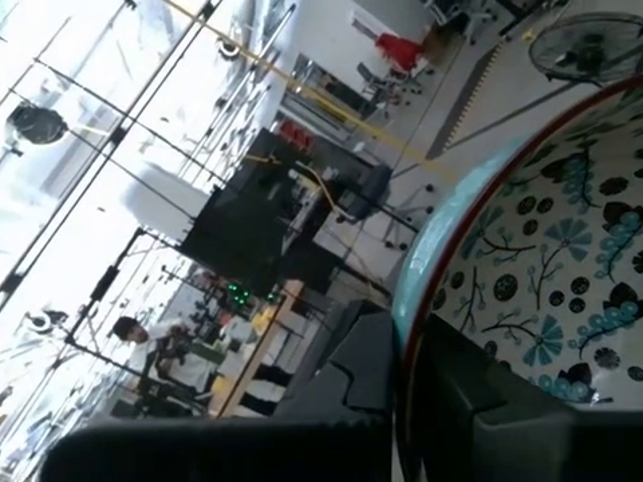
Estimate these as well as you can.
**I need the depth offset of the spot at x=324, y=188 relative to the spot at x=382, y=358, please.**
About 2.87 metres further away.

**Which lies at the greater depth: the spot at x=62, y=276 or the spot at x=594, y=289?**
The spot at x=62, y=276 is the more distant one.

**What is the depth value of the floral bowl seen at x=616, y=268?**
Looks like 0.15 metres.

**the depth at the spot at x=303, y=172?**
2.92 metres, roughly.

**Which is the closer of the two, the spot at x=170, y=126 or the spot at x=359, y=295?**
The spot at x=359, y=295.

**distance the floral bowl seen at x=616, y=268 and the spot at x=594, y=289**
Straight line: 0.01 metres.

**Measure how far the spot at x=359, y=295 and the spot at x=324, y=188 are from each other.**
approx 0.86 metres

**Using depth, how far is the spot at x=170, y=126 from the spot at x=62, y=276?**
It's about 1.62 metres.

